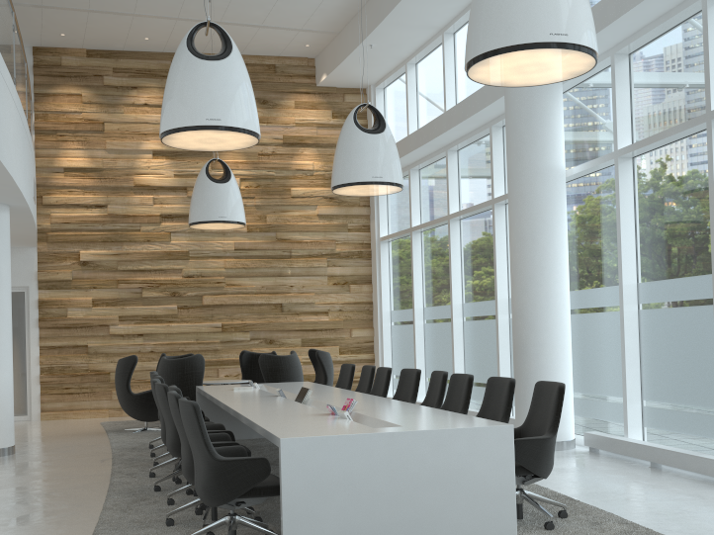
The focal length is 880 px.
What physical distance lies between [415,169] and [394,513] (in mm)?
10680

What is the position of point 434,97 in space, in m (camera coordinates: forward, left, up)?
(14.82, -1.29, 2.83)

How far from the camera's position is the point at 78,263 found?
15847mm

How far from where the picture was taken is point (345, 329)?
16.8 metres

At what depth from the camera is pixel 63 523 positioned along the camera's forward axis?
253 inches

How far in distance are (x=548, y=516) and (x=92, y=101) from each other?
12.9 meters

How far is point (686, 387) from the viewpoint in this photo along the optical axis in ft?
27.3

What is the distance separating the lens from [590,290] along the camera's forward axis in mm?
10121

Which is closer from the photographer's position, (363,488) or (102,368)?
(363,488)

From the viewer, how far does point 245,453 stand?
19.0ft

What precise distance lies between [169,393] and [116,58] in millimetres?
11557

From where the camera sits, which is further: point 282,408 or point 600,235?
point 600,235

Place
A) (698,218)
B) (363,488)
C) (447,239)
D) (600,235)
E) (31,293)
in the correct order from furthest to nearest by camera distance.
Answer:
1. (31,293)
2. (447,239)
3. (600,235)
4. (698,218)
5. (363,488)

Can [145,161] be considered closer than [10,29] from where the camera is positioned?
No

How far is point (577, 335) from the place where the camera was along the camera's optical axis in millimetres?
10426

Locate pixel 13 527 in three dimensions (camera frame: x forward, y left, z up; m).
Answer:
(6.35, 2.53, -1.91)

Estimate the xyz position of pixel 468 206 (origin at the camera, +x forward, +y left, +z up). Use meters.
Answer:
(13.56, -1.71, 0.94)

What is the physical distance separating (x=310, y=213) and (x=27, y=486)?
30.9 ft

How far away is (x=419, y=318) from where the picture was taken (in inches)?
600

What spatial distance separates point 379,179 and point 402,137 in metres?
6.07

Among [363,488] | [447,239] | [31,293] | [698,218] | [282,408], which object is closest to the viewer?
[363,488]

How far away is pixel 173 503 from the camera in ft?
22.9

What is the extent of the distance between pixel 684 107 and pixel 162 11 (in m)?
9.13
